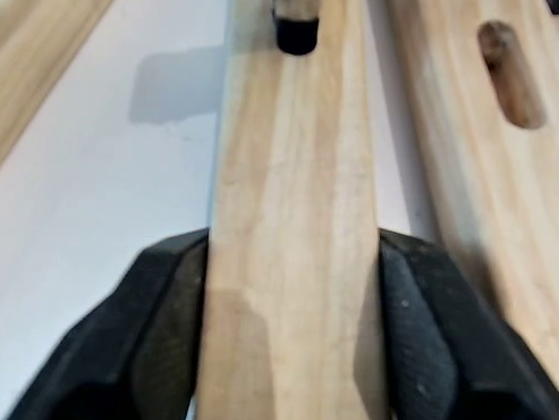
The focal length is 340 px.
**The slotted plank at pixel (505, 108) to the leg plank at pixel (289, 140), how far? [meters] Roughly is fine.**
Around 0.08 metres.

**The spot at pixel (514, 187) to the spot at pixel (527, 34), how far? [meters] Roughly is fine.**
Around 0.06 metres.

**The spot at pixel (416, 39) to the spot at pixel (489, 255), how far? [meters] Roughly is fine.**
Around 0.08 metres.

**The spot at pixel (469, 36) to the spot at pixel (170, 293), how far? [meters] Roughly is fine.**
Around 0.12 metres.

